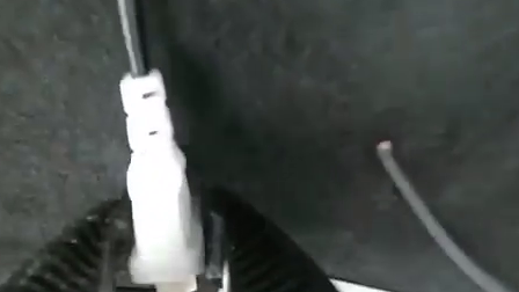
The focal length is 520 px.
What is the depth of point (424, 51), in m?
0.098
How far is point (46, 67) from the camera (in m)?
0.113
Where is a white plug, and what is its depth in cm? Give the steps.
Pixel: (167, 252)
Edge pixels: (131, 202), (191, 199)
Apparent size = sqrt((191 - 131)^2 + (202 - 199)^2) = 60 px
Real size: about 1.3 cm
Distance from the camera = focal length * real size / apparent size = 520 * 1.3 / 60 = 11.3 cm
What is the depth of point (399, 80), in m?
0.103
